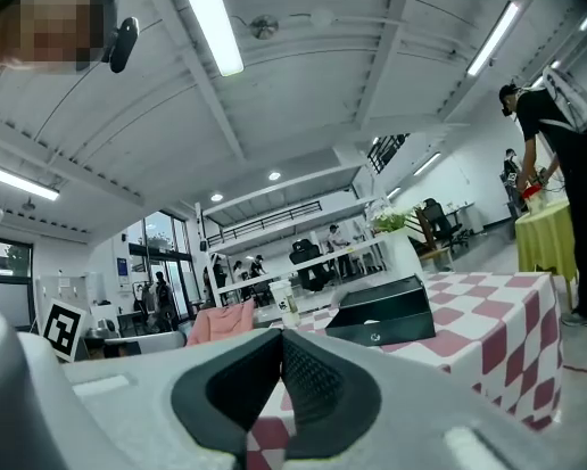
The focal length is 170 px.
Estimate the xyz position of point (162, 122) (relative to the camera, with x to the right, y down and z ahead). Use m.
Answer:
(-1.419, -1.270, 1.418)

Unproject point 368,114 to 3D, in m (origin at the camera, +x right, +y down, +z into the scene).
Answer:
(1.083, -1.743, 2.129)

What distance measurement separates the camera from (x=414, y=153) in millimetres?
3840

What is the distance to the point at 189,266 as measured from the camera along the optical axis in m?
6.199

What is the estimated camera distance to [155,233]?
485.8cm

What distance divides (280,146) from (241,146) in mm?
576

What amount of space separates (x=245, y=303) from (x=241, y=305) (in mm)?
38

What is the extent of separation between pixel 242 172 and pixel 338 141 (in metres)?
1.548

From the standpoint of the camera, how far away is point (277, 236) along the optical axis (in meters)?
1.948

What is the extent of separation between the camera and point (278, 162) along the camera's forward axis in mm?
2532

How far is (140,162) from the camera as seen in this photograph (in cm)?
172.6

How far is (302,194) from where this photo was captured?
7.030 ft

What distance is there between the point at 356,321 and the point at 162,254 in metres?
6.419

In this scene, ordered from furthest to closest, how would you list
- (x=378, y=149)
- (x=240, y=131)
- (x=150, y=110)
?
(x=378, y=149)
(x=240, y=131)
(x=150, y=110)

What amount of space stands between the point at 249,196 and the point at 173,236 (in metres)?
5.767

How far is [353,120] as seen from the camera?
8.072 ft

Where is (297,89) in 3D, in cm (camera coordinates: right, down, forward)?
(6.7, -172.7, 171.6)

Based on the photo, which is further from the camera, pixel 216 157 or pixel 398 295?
pixel 216 157

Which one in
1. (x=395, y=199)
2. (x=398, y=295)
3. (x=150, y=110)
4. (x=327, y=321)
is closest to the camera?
(x=398, y=295)

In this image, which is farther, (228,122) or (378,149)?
(378,149)

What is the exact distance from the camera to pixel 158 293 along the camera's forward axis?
10.860ft

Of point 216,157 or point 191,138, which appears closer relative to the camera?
point 191,138

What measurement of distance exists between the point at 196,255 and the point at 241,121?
6074 mm
